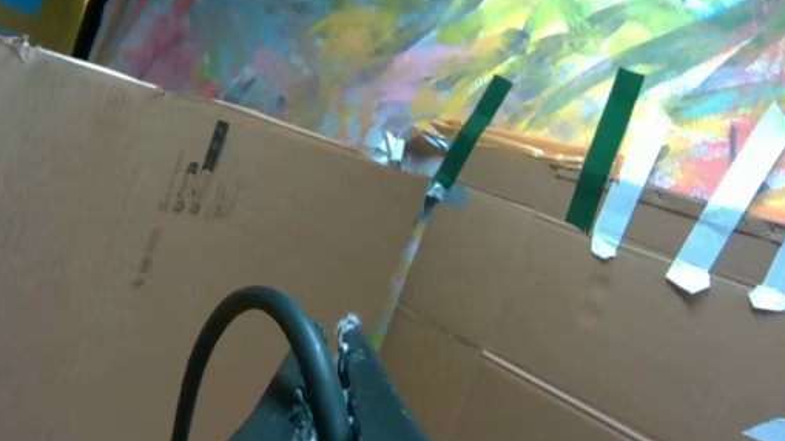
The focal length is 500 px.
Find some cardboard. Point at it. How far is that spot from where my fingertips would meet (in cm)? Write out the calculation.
Where the fingertips would meet: at (334, 346), depth ≈ 9.5 cm
Cardboard: at (682, 367), depth ≈ 84.1 cm
Ahead = object depth - fingertip depth = 84.1 - 9.5 = 74.6 cm
Right of the fingertips ≈ 58.3 cm
Down from the fingertips ≈ 30.3 cm
Total distance = sqrt(ahead^2 + right^2 + down^2) = sqrt(74.6^2 + 58.3^2 + 30.3^2) = 99.4 cm
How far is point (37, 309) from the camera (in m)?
0.513
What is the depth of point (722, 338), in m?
0.817
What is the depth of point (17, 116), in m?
0.445
